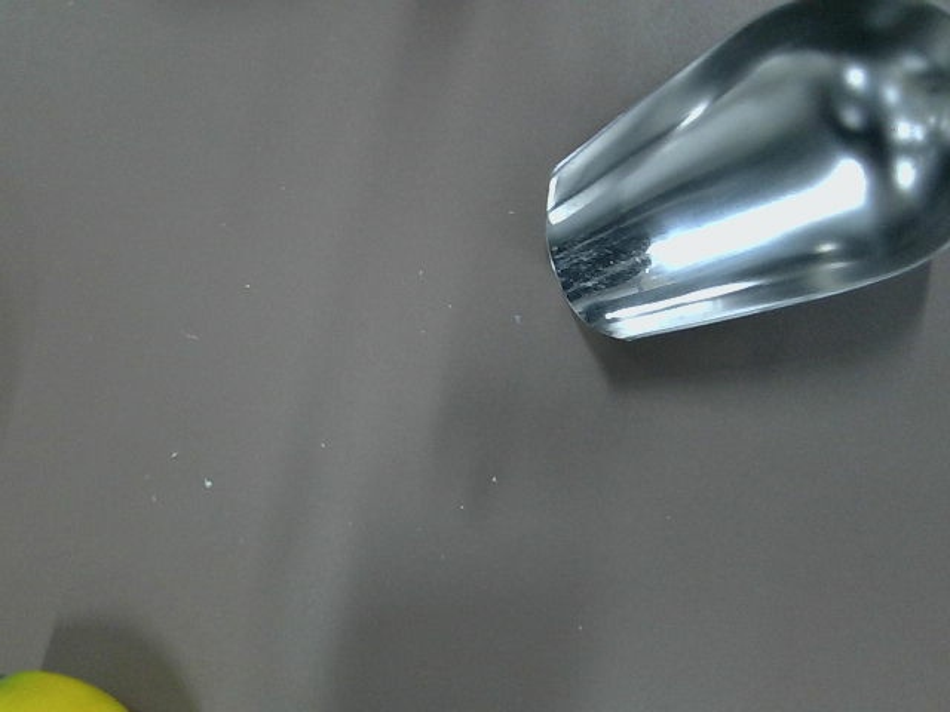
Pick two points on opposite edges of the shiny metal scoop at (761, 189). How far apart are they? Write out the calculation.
True span ≈ 9.6 cm
Opposite edges: (727, 39), (788, 305)
Span in pixels = sqrt((788 - 727)^2 + (305 - 39)^2) = 273 px
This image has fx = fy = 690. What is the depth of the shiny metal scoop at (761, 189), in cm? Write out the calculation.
Distance from the camera = focal length * true span / span in pixels = 690 * 9.6 / 273 = 24.3 cm
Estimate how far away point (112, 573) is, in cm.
29.0
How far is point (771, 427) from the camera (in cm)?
25.1
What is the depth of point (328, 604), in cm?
27.2
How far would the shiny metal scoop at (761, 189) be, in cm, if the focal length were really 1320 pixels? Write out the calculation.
Distance from the camera = focal length * true span / span in pixels = 1320 * 9.6 / 273 = 46.4 cm
